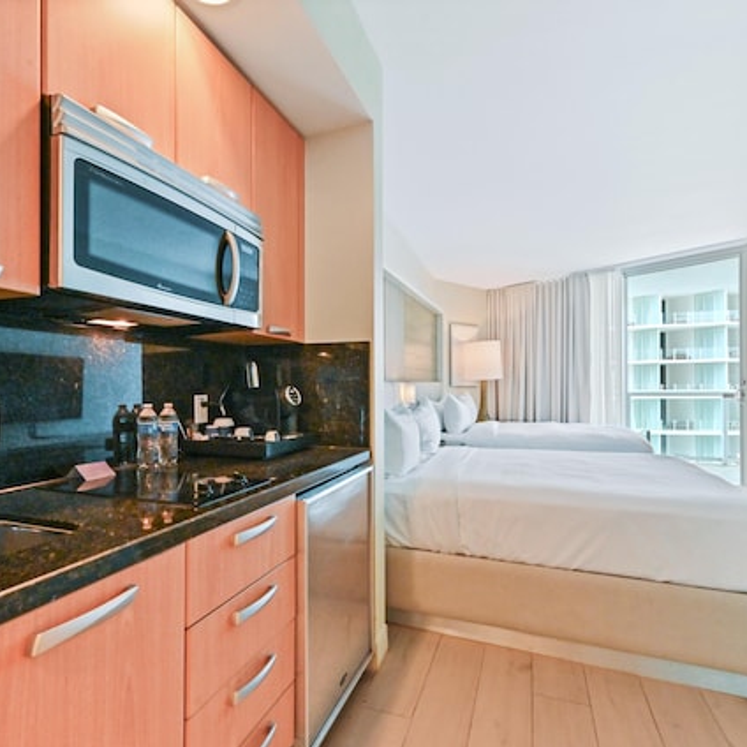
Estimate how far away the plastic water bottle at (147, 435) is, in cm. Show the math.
Opposite edges: (147, 403), (148, 467)
Actual span ≈ 20.2 cm
Apparent span = √((148 − 147)² + (467 − 403)²) = 64 px
Focal length ≈ 450 px
Distance = focal length × actual span / apparent span = 450 × 20.2 / 64 = 142.0 cm
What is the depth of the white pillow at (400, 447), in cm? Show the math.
Opposite edges: (396, 409), (398, 476)
Actual span ≈ 34.2 cm
Apparent span = √((398 − 396)² + (476 − 409)²) = 67 px
Distance = focal length × actual span / apparent span = 450 × 34.2 / 67 = 229.7 cm
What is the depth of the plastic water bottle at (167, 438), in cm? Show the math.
Opposite edges: (168, 402), (168, 466)
Actual span ≈ 20.8 cm
Apparent span = 466 − 402 = 64 px
Distance = focal length × actual span / apparent span = 450 × 20.8 / 64 = 146.2 cm
